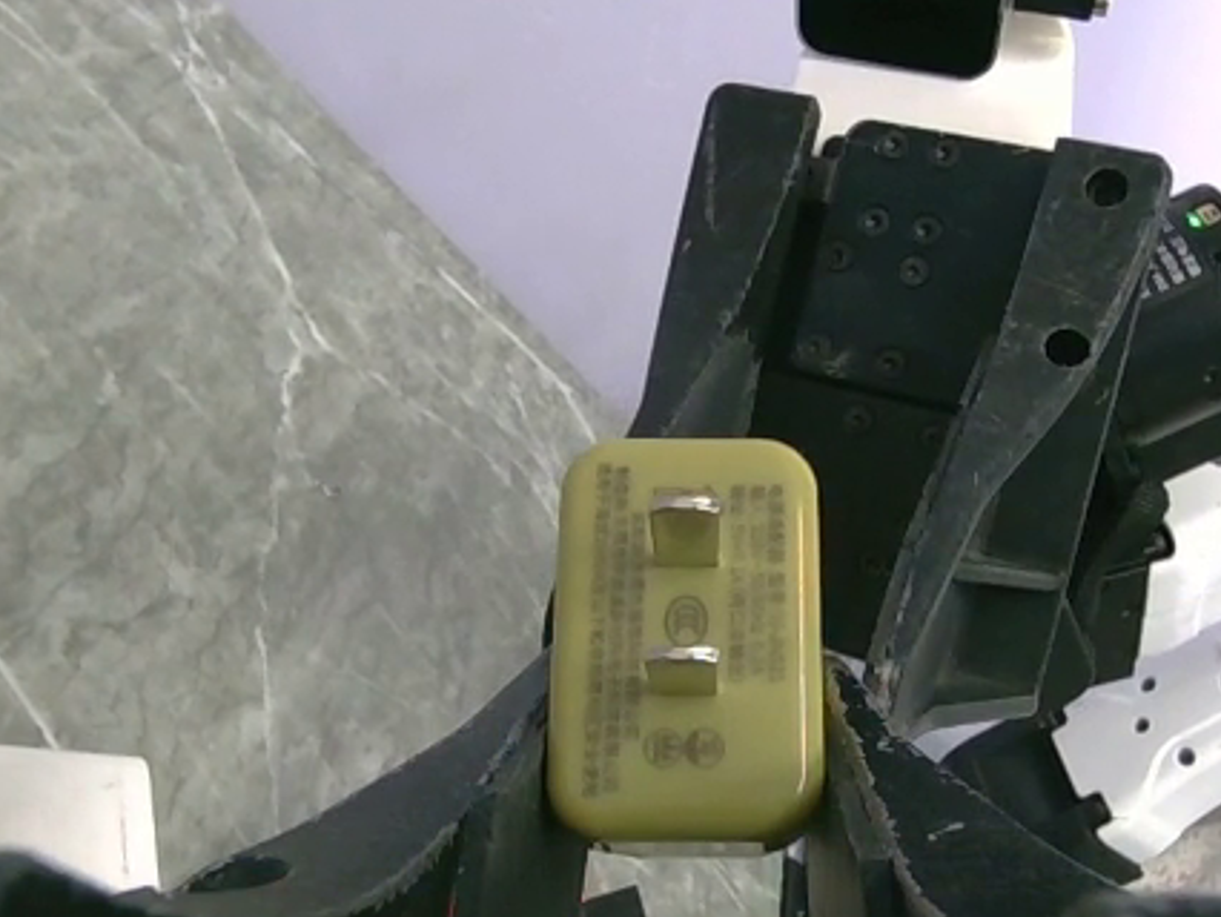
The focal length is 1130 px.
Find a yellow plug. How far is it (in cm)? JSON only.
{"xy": [683, 709], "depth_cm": 10.4}
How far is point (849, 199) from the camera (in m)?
0.21
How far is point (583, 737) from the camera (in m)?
0.10
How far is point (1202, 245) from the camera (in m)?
0.27
